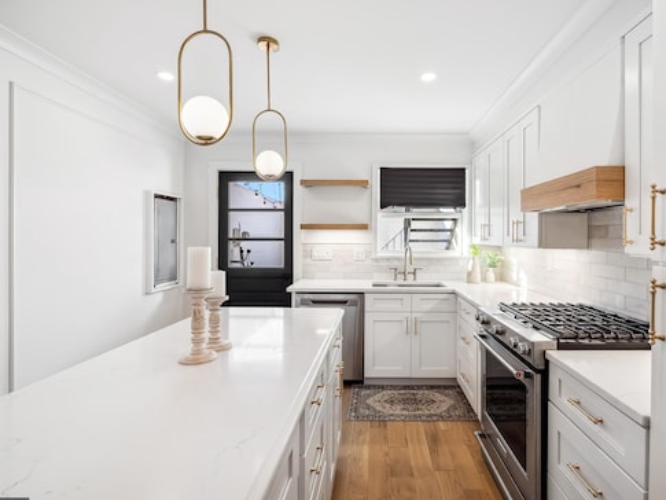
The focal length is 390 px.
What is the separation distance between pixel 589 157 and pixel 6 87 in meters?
3.33

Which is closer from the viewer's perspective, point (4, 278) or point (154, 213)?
point (4, 278)

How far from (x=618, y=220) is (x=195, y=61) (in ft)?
9.12

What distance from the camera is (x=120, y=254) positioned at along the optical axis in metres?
3.62

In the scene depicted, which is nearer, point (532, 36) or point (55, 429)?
point (55, 429)

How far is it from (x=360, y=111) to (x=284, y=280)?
207cm

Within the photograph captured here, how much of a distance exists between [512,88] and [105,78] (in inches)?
121

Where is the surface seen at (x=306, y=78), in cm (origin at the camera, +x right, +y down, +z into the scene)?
(-18, -126, 288)

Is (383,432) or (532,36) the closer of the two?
(532,36)

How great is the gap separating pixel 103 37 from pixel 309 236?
8.62ft

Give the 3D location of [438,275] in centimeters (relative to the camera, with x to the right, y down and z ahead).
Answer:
(122, 29, 436)

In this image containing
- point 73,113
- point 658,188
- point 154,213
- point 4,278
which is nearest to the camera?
point 658,188

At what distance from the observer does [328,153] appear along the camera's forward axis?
4.46 meters

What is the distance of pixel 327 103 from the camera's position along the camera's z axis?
11.2 feet

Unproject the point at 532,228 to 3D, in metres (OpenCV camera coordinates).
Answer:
(1.35, -0.14, 2.51)

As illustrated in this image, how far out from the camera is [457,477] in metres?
2.31

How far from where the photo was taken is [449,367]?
3.63m

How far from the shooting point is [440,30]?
83.1 inches

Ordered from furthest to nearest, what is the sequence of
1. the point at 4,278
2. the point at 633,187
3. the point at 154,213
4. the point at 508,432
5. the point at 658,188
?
1. the point at 154,213
2. the point at 4,278
3. the point at 508,432
4. the point at 633,187
5. the point at 658,188

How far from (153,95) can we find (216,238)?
5.55ft

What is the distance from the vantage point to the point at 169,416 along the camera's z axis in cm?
107

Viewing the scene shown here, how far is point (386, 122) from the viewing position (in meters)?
3.91

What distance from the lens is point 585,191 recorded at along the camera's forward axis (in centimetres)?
165
